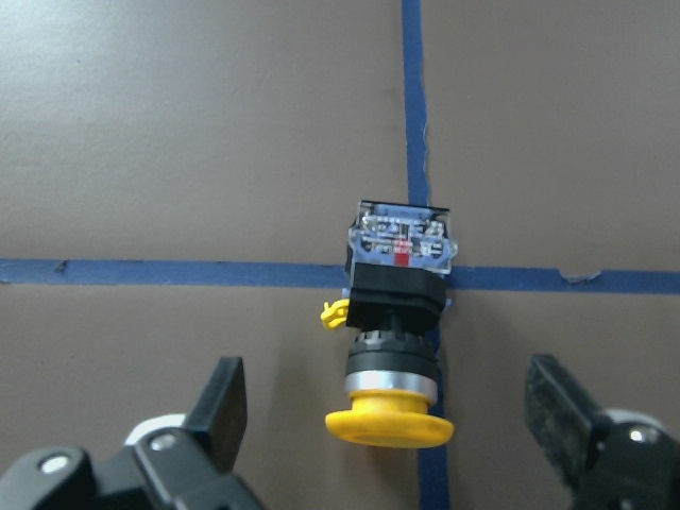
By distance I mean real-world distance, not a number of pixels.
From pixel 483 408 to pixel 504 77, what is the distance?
15.4cm

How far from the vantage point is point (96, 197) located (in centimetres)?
20.3

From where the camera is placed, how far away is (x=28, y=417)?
0.168 m

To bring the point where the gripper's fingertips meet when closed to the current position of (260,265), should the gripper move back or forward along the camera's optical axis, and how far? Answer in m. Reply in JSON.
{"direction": "forward", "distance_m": 0.033}

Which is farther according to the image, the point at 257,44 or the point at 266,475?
the point at 257,44

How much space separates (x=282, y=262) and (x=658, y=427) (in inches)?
5.29

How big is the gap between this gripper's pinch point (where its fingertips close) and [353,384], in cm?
1.3

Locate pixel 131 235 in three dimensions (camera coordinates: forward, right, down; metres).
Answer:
(0.196, -0.086, -0.007)

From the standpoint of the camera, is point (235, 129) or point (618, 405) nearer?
point (618, 405)

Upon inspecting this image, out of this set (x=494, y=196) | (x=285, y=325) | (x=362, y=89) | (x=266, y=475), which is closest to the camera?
(x=266, y=475)

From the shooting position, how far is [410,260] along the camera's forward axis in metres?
0.164

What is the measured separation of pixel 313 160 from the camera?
213mm

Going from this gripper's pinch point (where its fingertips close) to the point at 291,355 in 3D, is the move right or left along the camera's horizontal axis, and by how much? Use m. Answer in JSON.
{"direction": "left", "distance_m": 0.032}

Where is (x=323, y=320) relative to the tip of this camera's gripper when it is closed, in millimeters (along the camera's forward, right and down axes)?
(12, -20, -16)

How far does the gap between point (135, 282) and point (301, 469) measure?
9.2 centimetres

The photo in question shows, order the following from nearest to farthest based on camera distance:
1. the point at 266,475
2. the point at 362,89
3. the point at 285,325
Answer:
the point at 266,475, the point at 285,325, the point at 362,89

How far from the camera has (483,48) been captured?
0.796 ft

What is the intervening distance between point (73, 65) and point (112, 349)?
0.140m

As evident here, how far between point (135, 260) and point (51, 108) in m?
0.089

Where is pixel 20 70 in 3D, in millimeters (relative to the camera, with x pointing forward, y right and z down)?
(229, -152, -85)

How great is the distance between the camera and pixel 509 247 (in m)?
0.199

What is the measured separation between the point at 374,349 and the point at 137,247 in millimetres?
105

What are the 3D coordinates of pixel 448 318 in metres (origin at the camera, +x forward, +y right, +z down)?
(0.186, 0.038, 0.024)

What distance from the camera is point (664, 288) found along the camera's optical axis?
193 millimetres

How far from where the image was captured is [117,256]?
192 millimetres

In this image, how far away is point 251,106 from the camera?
22.4 cm
